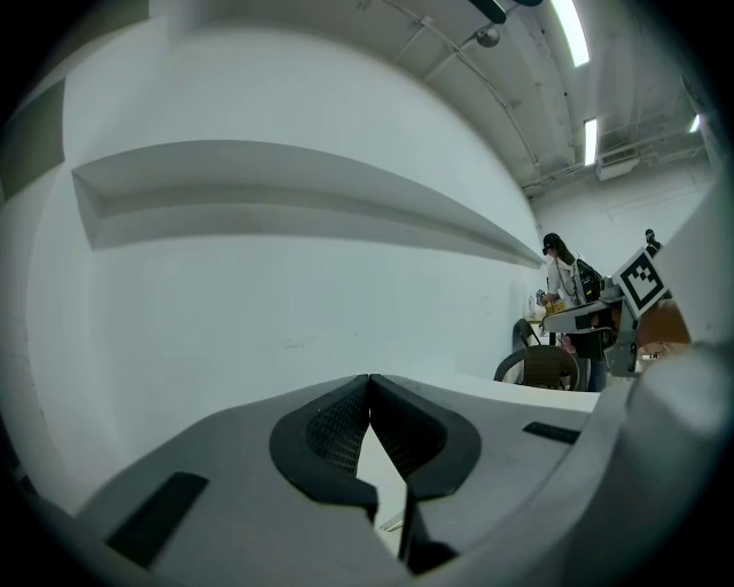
distance from camera to pixel (484, 365):
91.7 centimeters
pixel (288, 268) depth value:
43.3 centimeters
pixel (516, 225) ↔ pixel (410, 353) distance:
168.4 centimeters
depth to pixel (377, 272):
57.7 centimeters
nearer of pixel (516, 225) and pixel (410, 353):
Pixel (410, 353)
depth at pixel (233, 232):
36.7 centimeters
estimated 3D distance, pixel (377, 272) to pixel (233, 232):
44.2 centimeters
